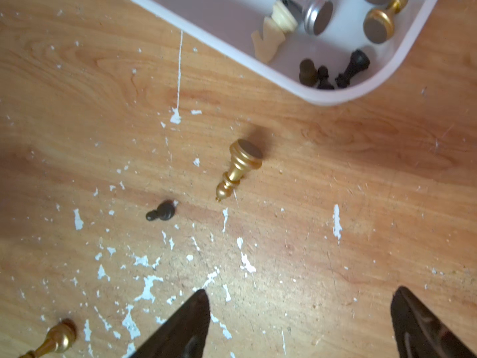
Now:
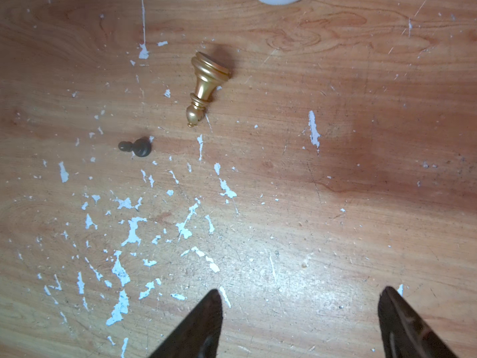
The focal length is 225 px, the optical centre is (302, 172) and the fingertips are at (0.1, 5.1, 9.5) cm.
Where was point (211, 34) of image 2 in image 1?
[247, 114]
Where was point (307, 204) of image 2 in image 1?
[323, 289]
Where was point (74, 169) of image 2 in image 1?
[90, 219]
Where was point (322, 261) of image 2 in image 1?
[330, 342]
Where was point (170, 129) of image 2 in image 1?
[195, 197]
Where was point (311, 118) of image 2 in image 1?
[335, 211]
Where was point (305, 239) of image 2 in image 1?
[317, 321]
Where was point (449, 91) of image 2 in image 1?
[463, 210]
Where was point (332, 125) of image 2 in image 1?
[355, 221]
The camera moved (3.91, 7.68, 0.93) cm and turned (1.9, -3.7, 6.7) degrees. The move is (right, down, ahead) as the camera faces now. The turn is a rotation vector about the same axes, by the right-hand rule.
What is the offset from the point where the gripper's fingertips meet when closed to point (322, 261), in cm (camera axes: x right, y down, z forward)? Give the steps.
Match in image 1: (330, 342)
Lens distortion: small, but non-square pixels can throw off triangulation
Estimated depth: about 18.8 cm
Right of the camera: about 1.7 cm
Down from the camera: about 6.9 cm
From the fingertips = (right, down, depth) - fingertips = (1.7, 6.9, 18.8) - (0.1, 5.1, 9.5) = (1.6, 1.8, 9.3) cm
Between the fingers? no
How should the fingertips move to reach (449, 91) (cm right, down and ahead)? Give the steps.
Match in image 1: (463, 210)
Lens distortion: small, but non-square pixels can throw off triangulation
Estimated depth: about 17.2 cm
Right of the camera: about 11.3 cm
Down from the camera: about -5.8 cm
From the fingertips = (right, down, depth) - fingertips = (11.3, -5.8, 17.2) - (0.1, 5.1, 9.5) = (11.2, -10.9, 7.7) cm
Between the fingers? no
